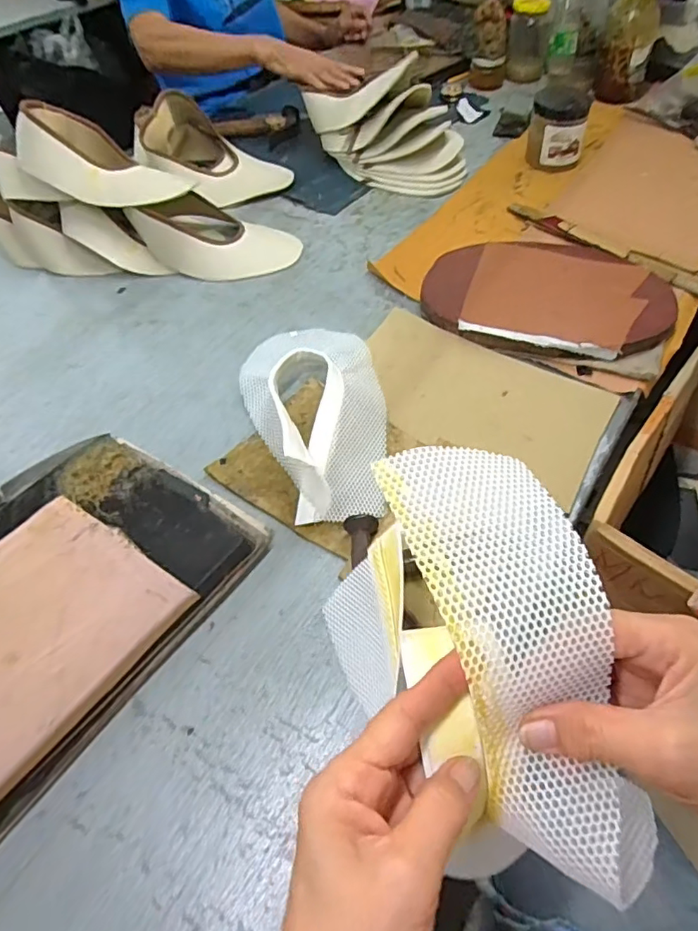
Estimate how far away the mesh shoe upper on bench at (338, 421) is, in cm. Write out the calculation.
Endpoints: (311, 328), (309, 524)
Actual size ≈ 20.2 cm
Apparent size = √((311 − 309)² + (524 − 328)²) = 196 px
Focal length ≈ 540 px
Depth = focal length × actual size ÷ apparent size = 540 × 20.2 ÷ 196 = 55.7 cm
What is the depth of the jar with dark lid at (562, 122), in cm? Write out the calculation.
Endpoints: (566, 84), (549, 171)
Actual size ≈ 14.5 cm
Apparent size = √((566 − 549)² + (171 − 84)²) = 89 px
Depth = focal length × actual size ÷ apparent size = 540 × 14.5 ÷ 89 = 88.0 cm
